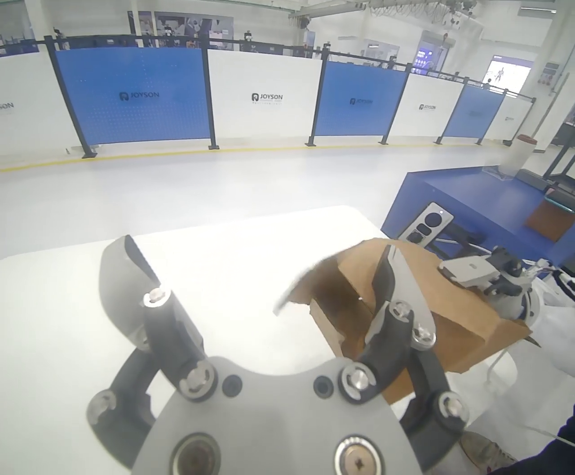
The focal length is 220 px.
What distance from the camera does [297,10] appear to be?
12.369 ft

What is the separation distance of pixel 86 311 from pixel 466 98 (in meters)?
5.441

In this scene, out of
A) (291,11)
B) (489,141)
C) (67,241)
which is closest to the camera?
(67,241)

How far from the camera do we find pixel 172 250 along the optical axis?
52.3cm

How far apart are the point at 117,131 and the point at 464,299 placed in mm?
3387

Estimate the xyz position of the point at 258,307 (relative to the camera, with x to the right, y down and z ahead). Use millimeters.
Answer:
(-41, 139, 426)

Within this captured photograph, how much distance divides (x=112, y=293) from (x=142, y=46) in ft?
10.716

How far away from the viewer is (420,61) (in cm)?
432.8

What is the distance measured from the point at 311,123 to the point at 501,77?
459.4 centimetres

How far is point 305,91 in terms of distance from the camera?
2.766m

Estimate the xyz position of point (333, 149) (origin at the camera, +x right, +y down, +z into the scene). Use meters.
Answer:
(0.845, -1.372, 3.317)

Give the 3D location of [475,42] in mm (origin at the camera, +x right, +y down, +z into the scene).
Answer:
(4361, -4337, 4160)

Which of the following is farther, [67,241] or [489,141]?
[489,141]

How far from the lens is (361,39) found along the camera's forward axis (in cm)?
399.0

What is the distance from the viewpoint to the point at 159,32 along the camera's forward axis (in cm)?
317.6

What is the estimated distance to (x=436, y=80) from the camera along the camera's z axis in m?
3.212

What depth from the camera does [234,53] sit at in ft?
7.595

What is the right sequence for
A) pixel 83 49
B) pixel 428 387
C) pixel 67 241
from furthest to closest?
pixel 83 49
pixel 67 241
pixel 428 387

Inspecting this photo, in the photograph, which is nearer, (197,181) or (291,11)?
(197,181)

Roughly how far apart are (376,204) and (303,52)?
94.49 inches

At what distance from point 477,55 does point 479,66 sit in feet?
0.880

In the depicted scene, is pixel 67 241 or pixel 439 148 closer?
pixel 67 241

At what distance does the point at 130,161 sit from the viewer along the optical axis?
2502 mm
